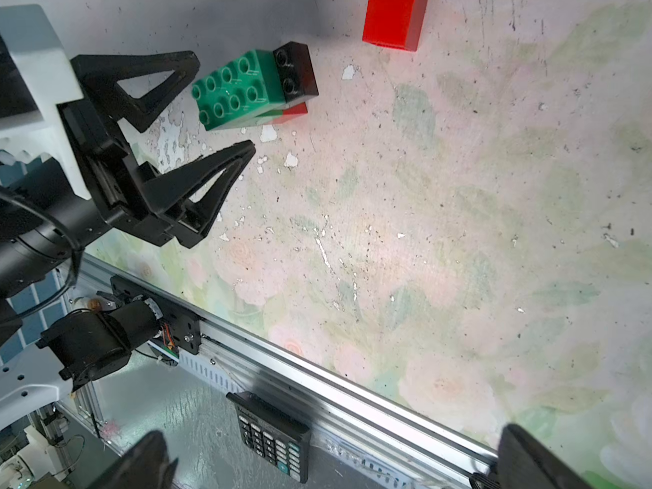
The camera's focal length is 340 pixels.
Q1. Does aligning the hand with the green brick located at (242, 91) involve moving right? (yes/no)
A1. No.

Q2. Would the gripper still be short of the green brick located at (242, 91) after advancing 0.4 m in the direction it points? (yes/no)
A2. No.

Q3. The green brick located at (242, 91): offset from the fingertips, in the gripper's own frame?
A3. Left: 0.058 m; up: 0.074 m; forward: 0.184 m.

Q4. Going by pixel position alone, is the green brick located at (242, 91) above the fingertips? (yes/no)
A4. Yes.

